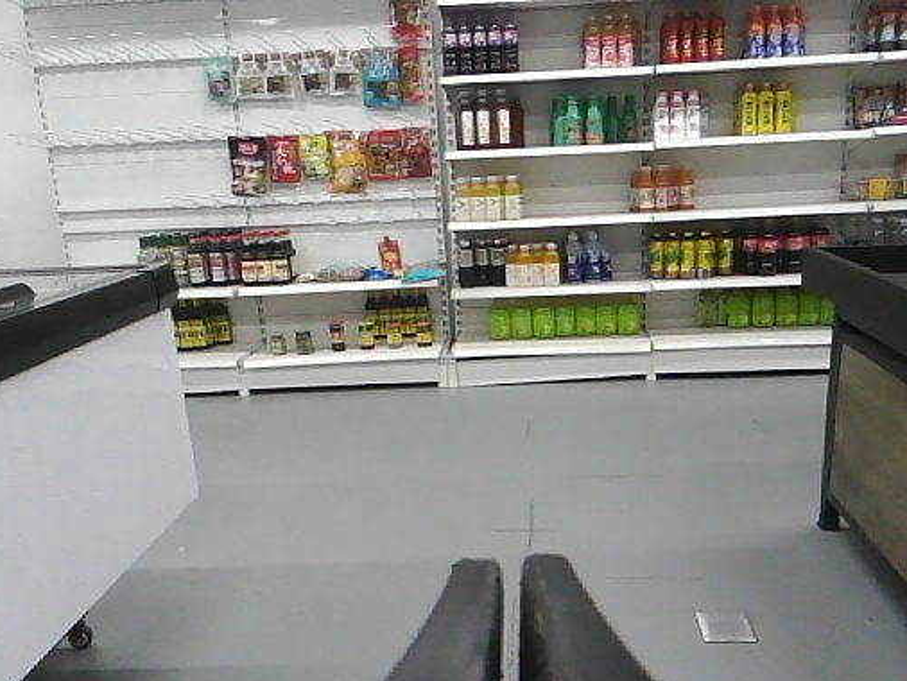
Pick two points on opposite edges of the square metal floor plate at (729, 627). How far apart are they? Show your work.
Physical span ≈ 11.4 cm
Edge pixels: (699, 627), (753, 627)
Span in the image = 753 - 699 = 54 px
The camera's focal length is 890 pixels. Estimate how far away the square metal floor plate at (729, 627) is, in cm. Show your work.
Distance = focal length * physical span / span in the image = 890 * 11.4 / 54 = 187.9 cm
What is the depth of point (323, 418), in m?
3.558
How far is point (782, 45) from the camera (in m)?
3.627
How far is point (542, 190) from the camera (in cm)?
402.4
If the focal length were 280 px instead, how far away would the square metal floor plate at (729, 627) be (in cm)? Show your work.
Distance = focal length * physical span / span in the image = 280 * 11.4 / 54 = 59.1 cm
